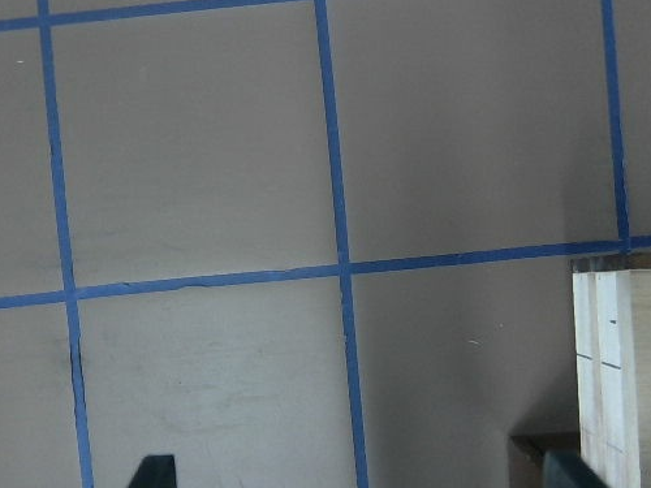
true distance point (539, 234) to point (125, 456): 16.1 inches
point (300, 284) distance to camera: 20.6 inches
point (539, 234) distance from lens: 20.6 inches
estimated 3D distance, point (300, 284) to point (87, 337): 7.6 inches
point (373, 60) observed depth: 20.5 inches
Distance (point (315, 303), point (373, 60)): 8.5 inches
